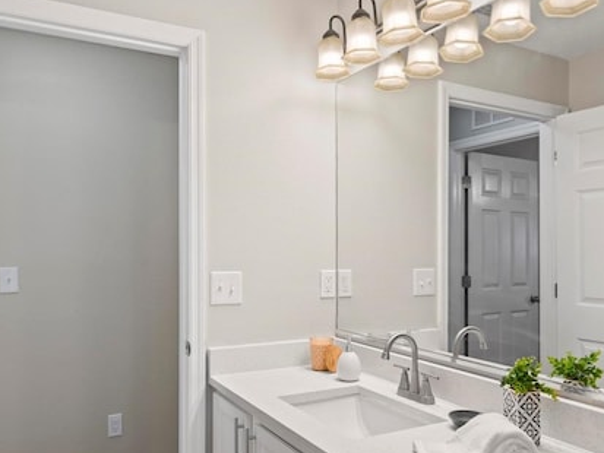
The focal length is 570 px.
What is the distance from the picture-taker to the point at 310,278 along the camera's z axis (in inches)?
89.7

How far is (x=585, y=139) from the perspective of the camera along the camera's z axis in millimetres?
1396

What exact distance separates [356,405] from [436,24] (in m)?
1.29

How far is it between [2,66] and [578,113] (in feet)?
8.12

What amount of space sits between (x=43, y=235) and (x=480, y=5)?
218 centimetres

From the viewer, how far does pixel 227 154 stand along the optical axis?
213 cm

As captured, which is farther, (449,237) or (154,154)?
(154,154)

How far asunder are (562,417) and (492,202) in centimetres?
63

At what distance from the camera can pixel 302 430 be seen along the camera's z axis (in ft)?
4.77

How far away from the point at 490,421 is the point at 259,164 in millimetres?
1302

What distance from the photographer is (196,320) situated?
6.74 ft

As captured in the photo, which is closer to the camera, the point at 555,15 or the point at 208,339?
the point at 555,15

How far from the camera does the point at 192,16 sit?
6.90 ft

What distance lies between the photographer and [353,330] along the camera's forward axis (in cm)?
223

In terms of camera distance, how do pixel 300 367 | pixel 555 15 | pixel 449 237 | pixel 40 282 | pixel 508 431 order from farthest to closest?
pixel 40 282
pixel 300 367
pixel 449 237
pixel 555 15
pixel 508 431

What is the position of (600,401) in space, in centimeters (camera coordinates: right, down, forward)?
(69, 40, 130)

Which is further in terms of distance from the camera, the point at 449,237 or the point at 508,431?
the point at 449,237

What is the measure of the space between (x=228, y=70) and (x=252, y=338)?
3.32ft

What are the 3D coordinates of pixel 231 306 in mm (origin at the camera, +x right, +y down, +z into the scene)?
(-263, 299, 2115)

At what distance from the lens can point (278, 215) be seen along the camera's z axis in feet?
7.29

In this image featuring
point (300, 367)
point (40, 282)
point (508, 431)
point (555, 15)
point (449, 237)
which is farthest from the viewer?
point (40, 282)

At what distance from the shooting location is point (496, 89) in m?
1.68

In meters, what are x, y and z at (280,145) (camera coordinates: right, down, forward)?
(-0.09, -0.32, 2.24)
